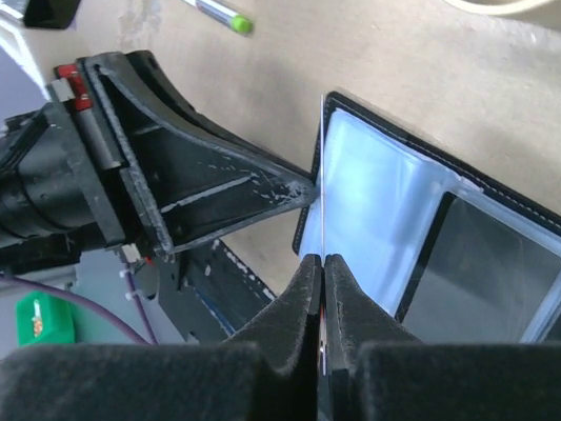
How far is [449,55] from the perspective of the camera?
18.3 cm

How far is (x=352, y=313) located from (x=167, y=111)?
0.169m

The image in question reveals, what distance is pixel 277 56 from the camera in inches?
10.89

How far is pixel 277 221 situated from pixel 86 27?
400 millimetres

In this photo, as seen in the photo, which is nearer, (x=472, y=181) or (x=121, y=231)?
(x=472, y=181)

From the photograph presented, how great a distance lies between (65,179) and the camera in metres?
0.235

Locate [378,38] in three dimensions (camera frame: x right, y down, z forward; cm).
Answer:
(4.6, -8.1, 21.2)

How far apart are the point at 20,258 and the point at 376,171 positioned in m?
0.300

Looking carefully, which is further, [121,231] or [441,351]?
[121,231]

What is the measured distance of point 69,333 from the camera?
0.807 meters

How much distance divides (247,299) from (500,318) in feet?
0.681

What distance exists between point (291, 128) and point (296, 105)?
0.048 feet

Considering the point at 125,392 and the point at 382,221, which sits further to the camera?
the point at 382,221

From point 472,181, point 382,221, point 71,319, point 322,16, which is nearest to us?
point 472,181

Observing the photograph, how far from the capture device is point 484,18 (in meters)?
0.169

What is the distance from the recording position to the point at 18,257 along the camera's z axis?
377mm

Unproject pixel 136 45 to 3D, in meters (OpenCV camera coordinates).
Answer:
(-0.134, -0.155, 0.447)

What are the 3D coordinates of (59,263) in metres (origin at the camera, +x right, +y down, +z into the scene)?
(-0.188, 0.046, 0.412)

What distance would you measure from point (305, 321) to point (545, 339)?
0.122 meters

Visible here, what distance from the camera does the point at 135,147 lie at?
0.752 feet

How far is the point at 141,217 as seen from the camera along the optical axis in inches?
9.29

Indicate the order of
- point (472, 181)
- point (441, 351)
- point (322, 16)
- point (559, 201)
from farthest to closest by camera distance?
1. point (322, 16)
2. point (472, 181)
3. point (559, 201)
4. point (441, 351)

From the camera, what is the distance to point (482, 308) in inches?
7.02
